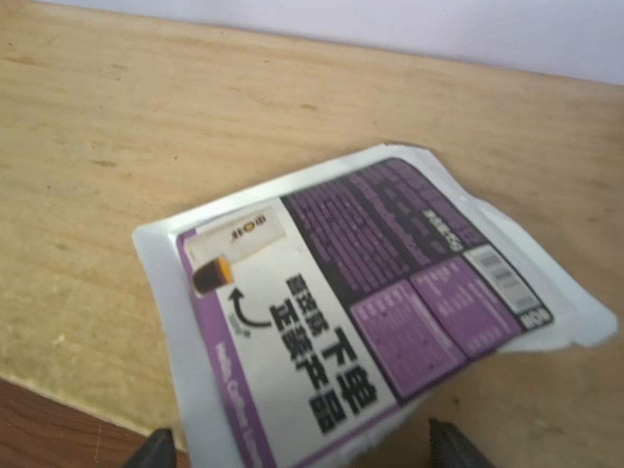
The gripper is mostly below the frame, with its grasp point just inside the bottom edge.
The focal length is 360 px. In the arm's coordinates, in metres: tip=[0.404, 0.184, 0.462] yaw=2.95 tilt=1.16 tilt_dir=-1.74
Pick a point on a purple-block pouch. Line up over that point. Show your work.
Purple-block pouch: at (343, 311)
Going straight down, the gripper lands at: (284, 447)
Offset right in the image ≈ 0.018 m
Offset up in the image ≈ 0.030 m
Image right, in the arm's axes = (cos(yaw), sin(yaw)) = (cos(2.95), sin(2.95)) = (-0.982, 0.190)
Image up, in the arm's axes = (-sin(yaw), cos(yaw)) = (-0.190, -0.982)
Move = offset right × image right + offset up × image up = 0.018 × (-0.982, 0.190) + 0.030 × (-0.190, -0.982) = (-0.023, -0.026) m
New position = tip + move = (0.404, 0.184) + (-0.023, -0.026) = (0.381, 0.158) m
Distance to move = √((-0.023)² + (-0.026)²) = 0.035 m
Lined up before moving (within 0.02 m)? 0.035 ≥ 0.02, so no
